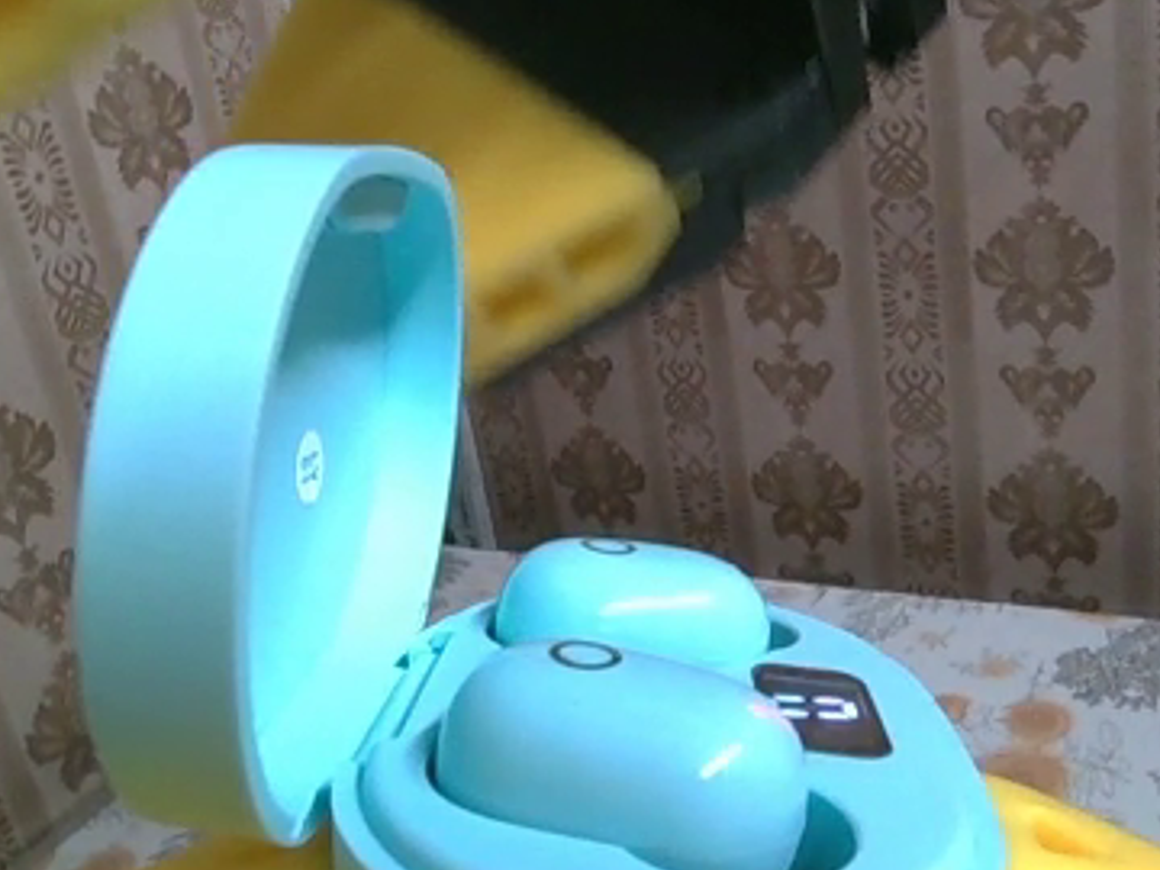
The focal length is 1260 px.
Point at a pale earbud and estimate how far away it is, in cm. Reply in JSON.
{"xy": [578, 736], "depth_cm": 6.3}
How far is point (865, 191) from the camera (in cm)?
65.9
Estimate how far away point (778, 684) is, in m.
0.09
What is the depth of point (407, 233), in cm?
9.0
